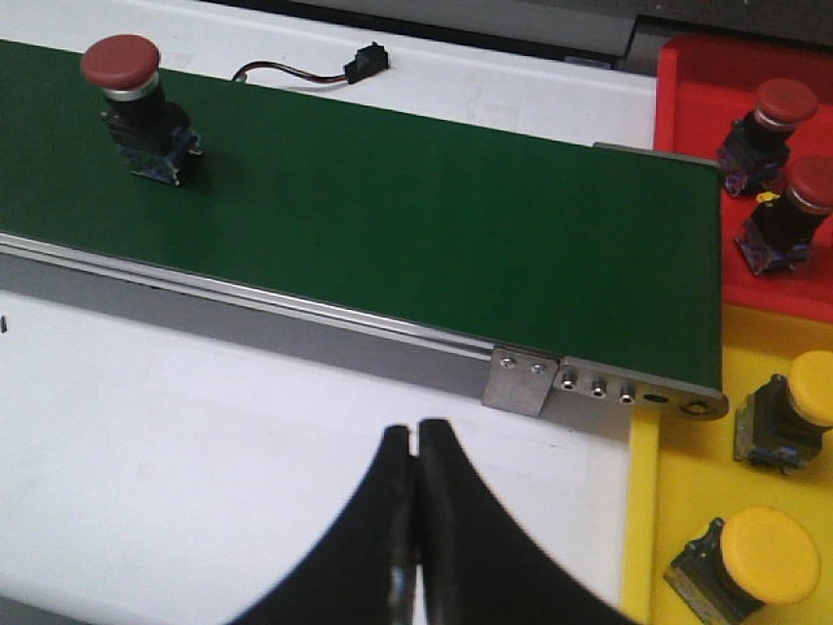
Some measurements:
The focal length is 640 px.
The yellow tray at (686, 481) doesn't move. Which way, right or left, does the red button at (122, 61) need to travel in the image to reach it?
=> right
with the yellow button at (771, 554) stationary, does the gripper need to move left to line up with it?
=> No
is the red button at (122, 61) down or up from the yellow button at (771, 554) in the frame
=> up
Toward the yellow tray at (686, 481), does the red button at (122, 61) need to move up or down in the image?
=> down
